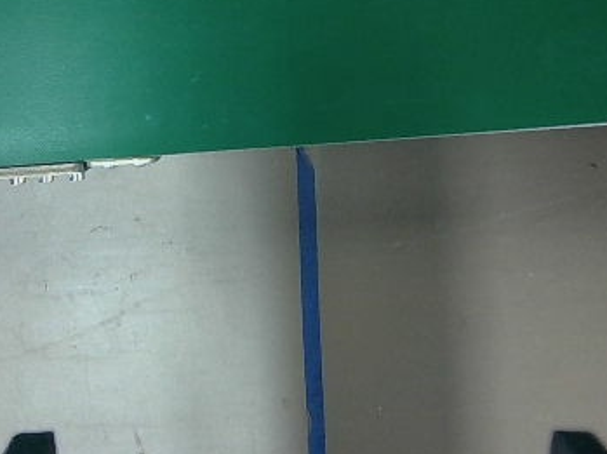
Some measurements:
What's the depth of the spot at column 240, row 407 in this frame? Depth: 49.1 cm.
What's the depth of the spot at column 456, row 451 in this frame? Depth: 50.6 cm.
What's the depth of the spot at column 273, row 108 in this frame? Depth: 38.3 cm.
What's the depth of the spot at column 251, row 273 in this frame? Depth: 47.2 cm.
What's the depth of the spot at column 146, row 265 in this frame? Depth: 46.7 cm.
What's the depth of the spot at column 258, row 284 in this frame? Depth: 47.4 cm.
